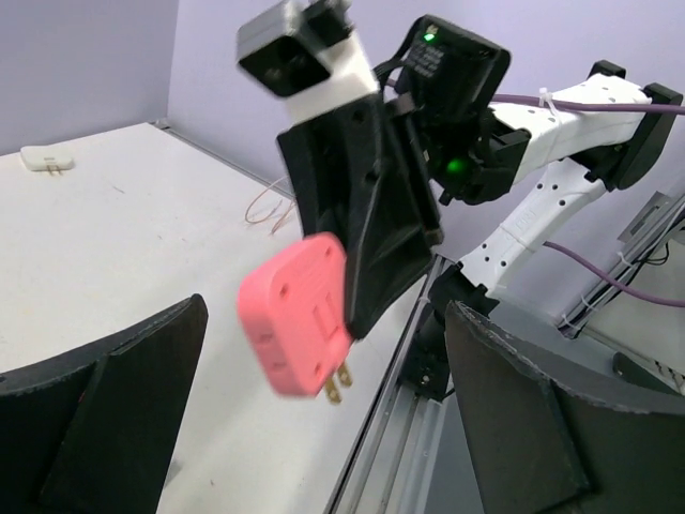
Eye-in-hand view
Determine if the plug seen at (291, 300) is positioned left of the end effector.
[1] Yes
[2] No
[1] Yes
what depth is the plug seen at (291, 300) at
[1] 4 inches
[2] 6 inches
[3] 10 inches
[2] 6 inches
